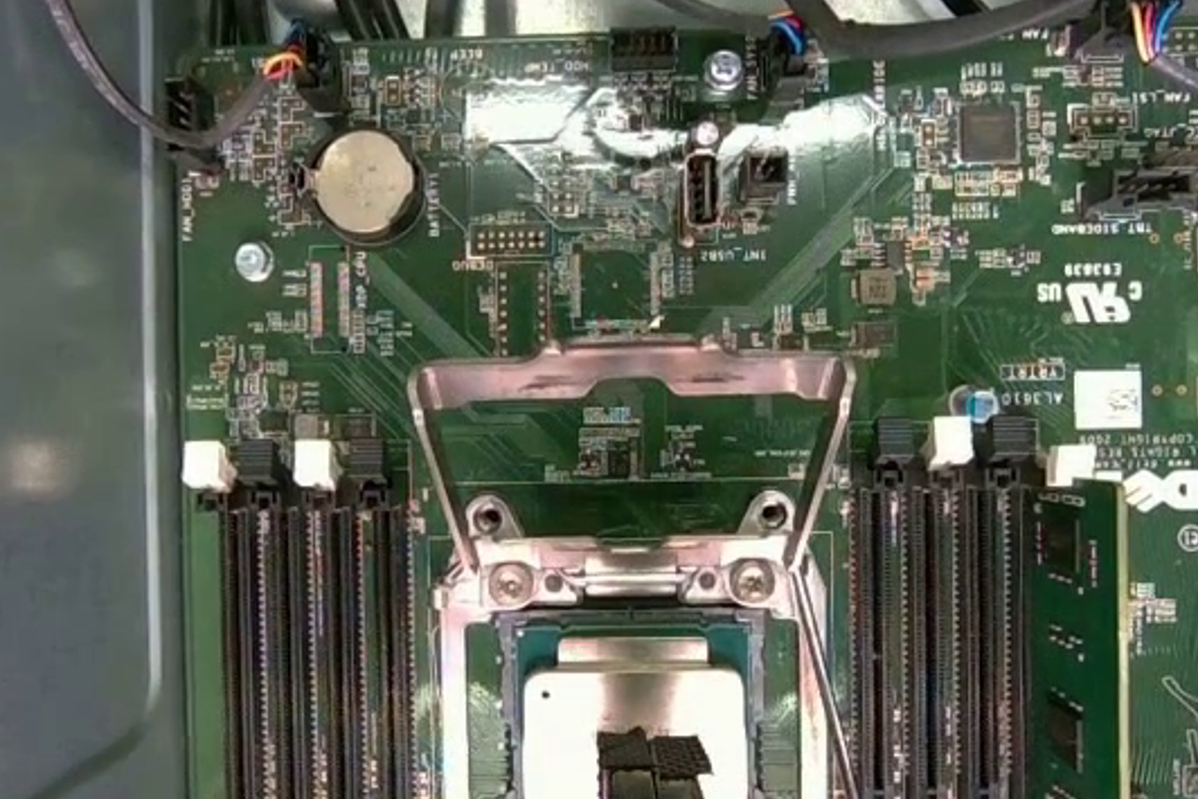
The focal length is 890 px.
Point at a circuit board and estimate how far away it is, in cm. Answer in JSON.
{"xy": [1043, 253], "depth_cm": 17.4}
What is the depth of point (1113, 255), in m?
0.173
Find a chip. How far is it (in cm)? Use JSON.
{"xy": [989, 140], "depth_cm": 17.4}
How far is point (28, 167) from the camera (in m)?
0.140
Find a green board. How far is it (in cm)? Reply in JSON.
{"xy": [949, 241], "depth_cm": 17.4}
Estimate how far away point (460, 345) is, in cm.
17.7
